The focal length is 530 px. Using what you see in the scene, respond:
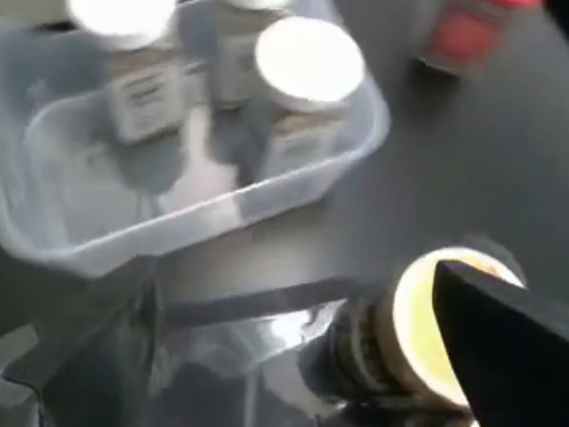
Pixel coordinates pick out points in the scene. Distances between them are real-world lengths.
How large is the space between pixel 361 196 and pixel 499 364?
26.2 cm

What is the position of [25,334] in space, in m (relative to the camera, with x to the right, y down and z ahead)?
(-0.035, 0.016, 0.068)

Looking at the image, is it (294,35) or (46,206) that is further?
(46,206)

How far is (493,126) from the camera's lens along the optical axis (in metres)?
0.377

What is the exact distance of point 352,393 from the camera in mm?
300

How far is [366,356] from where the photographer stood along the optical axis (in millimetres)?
238

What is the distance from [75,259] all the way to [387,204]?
0.642 ft

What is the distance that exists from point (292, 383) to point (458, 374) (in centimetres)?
21.3

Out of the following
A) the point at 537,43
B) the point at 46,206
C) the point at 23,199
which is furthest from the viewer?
the point at 537,43

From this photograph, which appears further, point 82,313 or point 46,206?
point 46,206

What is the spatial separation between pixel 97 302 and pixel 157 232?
0.181 m

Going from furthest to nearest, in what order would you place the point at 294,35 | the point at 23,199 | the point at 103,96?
1. the point at 103,96
2. the point at 23,199
3. the point at 294,35

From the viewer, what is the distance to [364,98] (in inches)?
10.89

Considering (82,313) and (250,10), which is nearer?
(82,313)

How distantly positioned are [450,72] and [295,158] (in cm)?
16.3

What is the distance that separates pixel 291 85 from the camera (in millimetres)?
236

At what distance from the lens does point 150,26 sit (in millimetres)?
239

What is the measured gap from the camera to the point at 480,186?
359 millimetres

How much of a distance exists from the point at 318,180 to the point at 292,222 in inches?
2.04

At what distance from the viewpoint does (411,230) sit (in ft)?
1.120

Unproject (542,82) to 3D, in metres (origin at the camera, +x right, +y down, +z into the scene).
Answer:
(0.189, -0.097, 0.396)

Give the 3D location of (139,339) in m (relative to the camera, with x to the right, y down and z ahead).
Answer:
(-0.025, 0.021, 0.089)

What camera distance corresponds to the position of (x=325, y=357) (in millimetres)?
307
